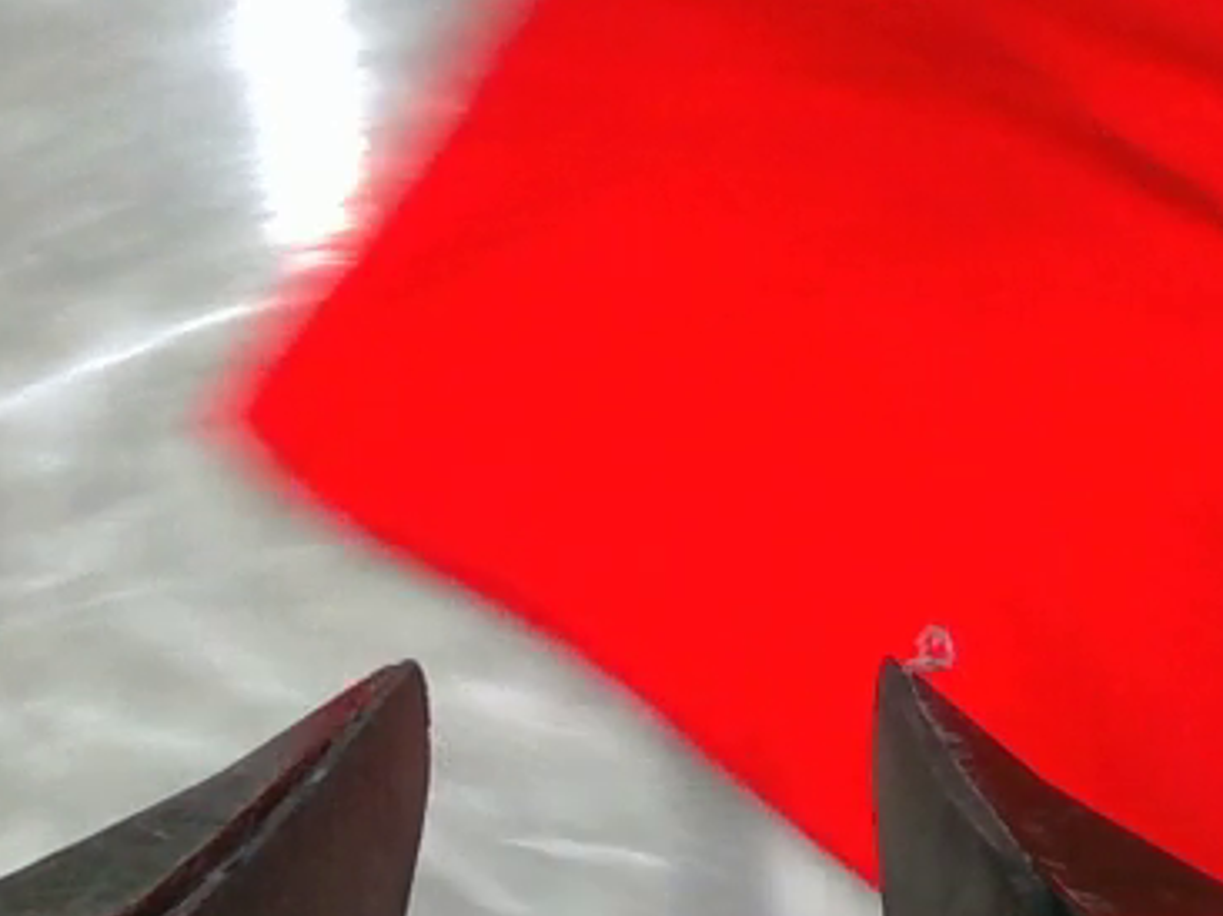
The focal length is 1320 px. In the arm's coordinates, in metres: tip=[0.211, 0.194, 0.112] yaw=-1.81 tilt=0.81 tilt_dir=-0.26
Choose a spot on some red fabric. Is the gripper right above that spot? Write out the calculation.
Red fabric: at (1107, 212)
Spot straight below the gripper: (661, 604)
Error right in the picture ≈ 0.080 m
Error up in the picture ≈ 0.071 m
Picture right, in the arm's axes = (cos(yaw), sin(yaw)) = (cos(-1.81), sin(-1.81)) = (-0.237, -0.972)
Picture up, in the arm's axes = (-sin(yaw), cos(yaw)) = (0.972, -0.237)
Move = error right × picture right + error up × picture up = 0.080 × (-0.237, -0.972) + 0.071 × (0.972, -0.237) = (0.050, -0.095) m
New position = tip + move = (0.211, 0.194) + (0.050, -0.095) = (0.261, 0.099) m
Distance to move = √(0.050² + (-0.095)²) = 0.107 m
Lined up (within 0.02 m)? 0.107 ≥ 0.02, so no
